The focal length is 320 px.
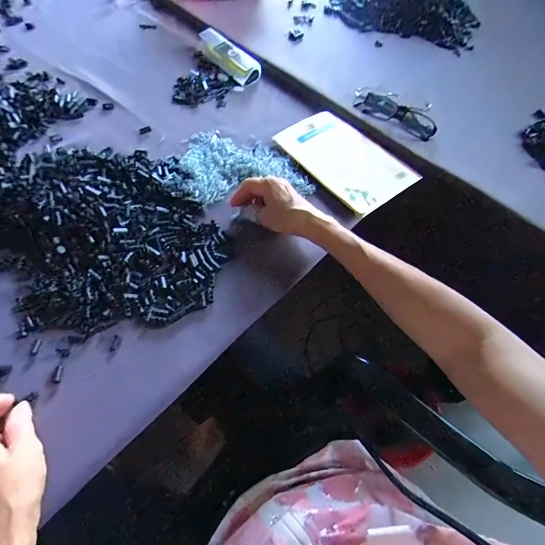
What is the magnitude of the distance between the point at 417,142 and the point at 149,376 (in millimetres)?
545

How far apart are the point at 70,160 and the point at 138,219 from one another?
0.457 ft

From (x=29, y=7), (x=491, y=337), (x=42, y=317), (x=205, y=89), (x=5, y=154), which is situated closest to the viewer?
(x=491, y=337)

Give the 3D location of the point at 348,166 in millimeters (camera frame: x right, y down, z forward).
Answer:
(121, -168, 502)

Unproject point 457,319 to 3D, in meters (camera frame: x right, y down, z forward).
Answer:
(0.186, 0.047, 0.319)

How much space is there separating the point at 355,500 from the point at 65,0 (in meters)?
1.129

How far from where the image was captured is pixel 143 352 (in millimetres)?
350

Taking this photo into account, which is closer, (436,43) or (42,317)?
(42,317)

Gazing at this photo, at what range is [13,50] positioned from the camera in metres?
0.625

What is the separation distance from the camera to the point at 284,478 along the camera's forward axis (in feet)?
1.199

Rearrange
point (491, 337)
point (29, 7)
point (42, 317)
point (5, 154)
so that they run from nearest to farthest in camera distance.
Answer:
point (491, 337) < point (42, 317) < point (5, 154) < point (29, 7)

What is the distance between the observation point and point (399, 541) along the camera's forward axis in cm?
24.5

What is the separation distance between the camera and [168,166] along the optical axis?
19.14 inches

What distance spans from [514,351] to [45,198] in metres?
0.549

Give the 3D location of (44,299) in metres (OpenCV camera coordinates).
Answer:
(-0.264, 0.031, 0.366)

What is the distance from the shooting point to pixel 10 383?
0.326 m

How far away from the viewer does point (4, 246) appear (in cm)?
40.0

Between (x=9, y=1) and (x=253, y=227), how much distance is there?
2.767 ft

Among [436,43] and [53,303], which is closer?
[53,303]

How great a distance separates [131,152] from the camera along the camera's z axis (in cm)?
49.7

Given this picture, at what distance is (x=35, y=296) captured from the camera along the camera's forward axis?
369mm

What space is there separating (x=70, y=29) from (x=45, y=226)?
1.866 feet

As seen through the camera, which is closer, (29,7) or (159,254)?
(159,254)
